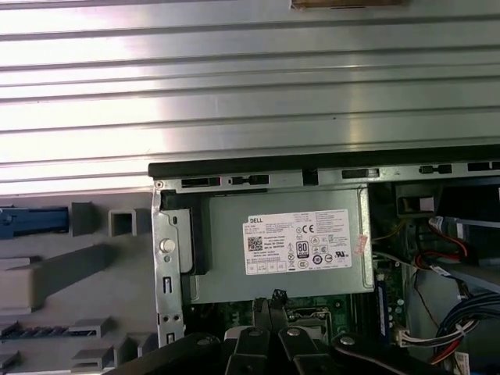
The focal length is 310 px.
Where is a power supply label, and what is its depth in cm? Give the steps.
Location: (295, 241)
Opposite edges: (243, 245), (349, 238)
Size in the image = √((349 - 243)² + (245 - 238)²) = 106 px
Actual size ≈ 7.7 cm
Distance from the camera = focal length · actual size / size in the image = 310 · 7.7 / 106 = 22.5 cm
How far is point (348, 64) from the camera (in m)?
0.388
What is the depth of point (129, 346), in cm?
34.8
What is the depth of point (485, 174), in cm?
21.9
